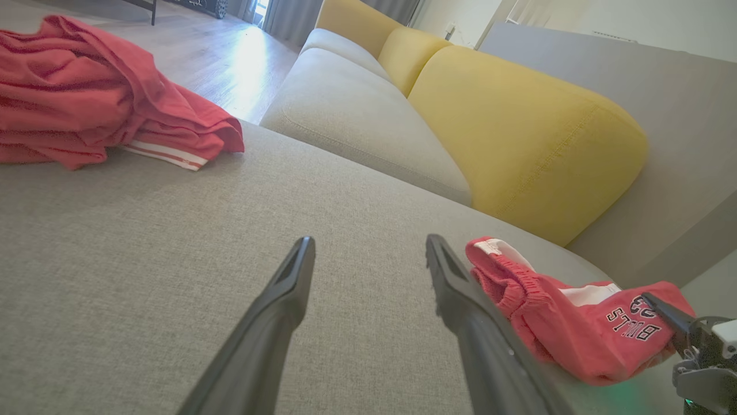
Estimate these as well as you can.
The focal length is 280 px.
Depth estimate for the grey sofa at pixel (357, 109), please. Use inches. 29.5 inches
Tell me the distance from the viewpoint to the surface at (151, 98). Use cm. 21.8 centimeters
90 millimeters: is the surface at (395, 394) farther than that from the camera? Yep
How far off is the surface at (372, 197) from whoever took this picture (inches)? 14.5 inches
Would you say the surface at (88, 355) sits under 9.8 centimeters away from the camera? Nope
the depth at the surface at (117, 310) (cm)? 15.4 centimeters
